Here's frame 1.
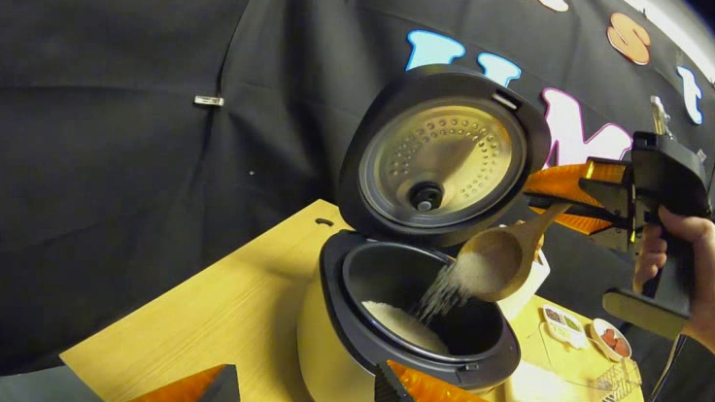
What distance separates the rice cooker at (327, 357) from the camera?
23.7 cm
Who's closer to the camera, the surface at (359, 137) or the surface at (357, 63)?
the surface at (359, 137)
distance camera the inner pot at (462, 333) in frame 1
35.8 cm
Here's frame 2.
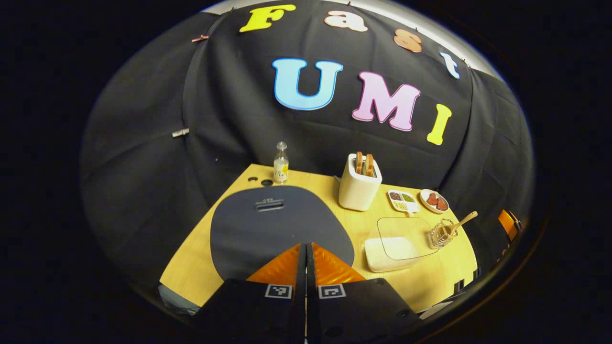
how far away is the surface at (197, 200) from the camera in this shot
81.8 cm
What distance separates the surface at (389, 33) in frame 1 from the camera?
79.4 cm
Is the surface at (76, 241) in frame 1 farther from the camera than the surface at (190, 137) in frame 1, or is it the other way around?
the surface at (190, 137) in frame 1
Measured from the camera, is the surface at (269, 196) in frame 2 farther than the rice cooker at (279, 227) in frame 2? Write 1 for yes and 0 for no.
1
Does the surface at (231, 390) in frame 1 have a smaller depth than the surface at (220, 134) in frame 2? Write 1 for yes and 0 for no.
1
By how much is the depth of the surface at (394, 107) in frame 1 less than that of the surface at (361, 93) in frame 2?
32.9 cm
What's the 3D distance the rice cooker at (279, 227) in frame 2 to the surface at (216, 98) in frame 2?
80.1 cm
